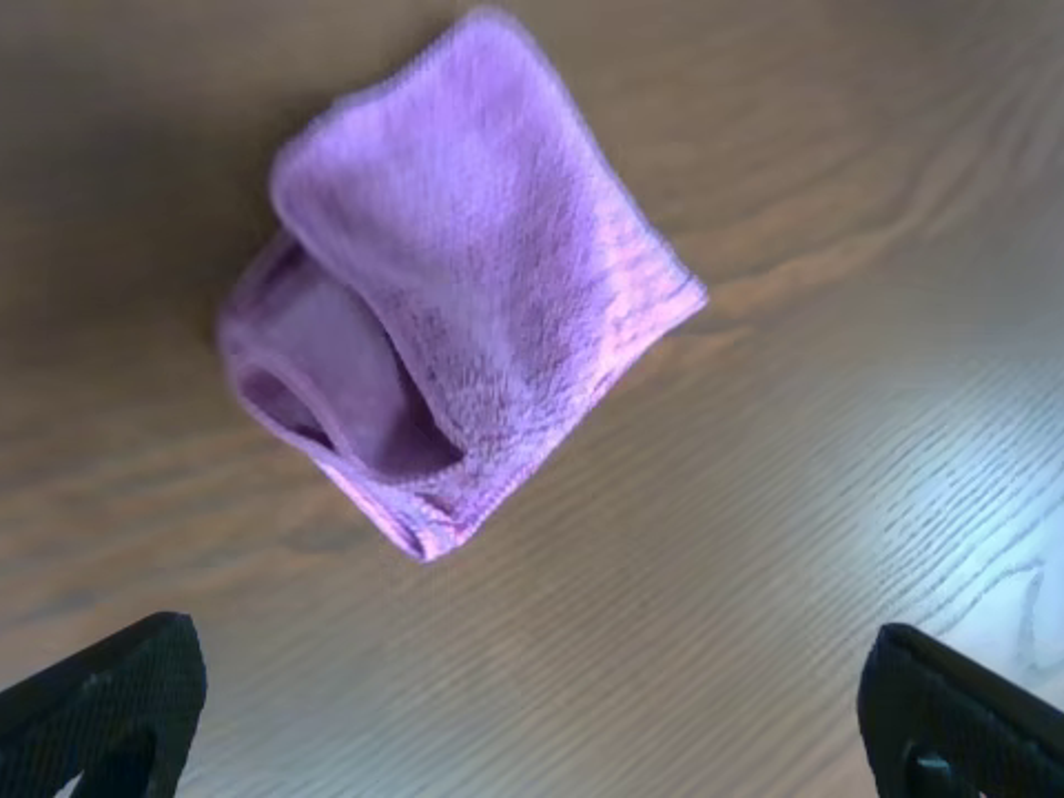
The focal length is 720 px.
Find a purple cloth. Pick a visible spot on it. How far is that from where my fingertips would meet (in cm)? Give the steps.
Where the fingertips would meet: at (519, 655), depth ≈ 9.5 cm
Purple cloth: at (464, 287), depth ≈ 20.9 cm
Forward = object depth − fingertip depth = 20.9 − 9.5 = 11.4 cm
Right of the fingertips ≈ -1.7 cm
Down from the fingertips ≈ -6.7 cm
Total distance = √(forward² + right² + down²) = √(11.4² + (-1.7)² + (-6.7)²) = 13.3 cm
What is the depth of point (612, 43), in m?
0.310
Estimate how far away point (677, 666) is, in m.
0.266
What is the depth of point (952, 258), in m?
0.385
